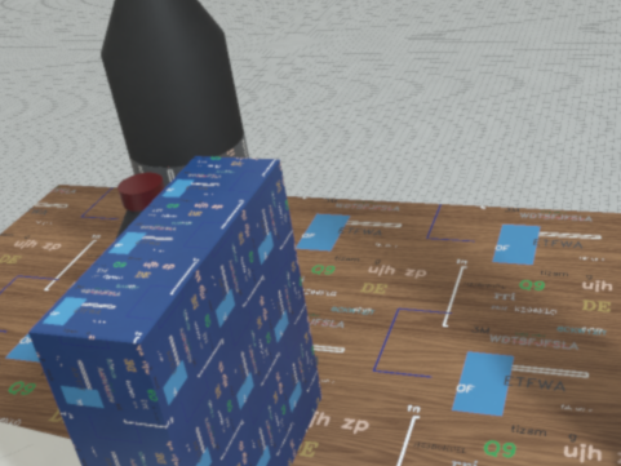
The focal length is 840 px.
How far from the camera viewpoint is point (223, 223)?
454 mm

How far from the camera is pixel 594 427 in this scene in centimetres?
54.8

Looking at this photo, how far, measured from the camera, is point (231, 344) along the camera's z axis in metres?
0.464

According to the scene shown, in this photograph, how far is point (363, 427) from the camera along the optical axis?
1.908 feet

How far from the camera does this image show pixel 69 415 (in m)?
0.420

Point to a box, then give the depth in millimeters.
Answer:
[189,377], 420 millimeters

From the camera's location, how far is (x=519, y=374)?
602 mm

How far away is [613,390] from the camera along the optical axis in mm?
574
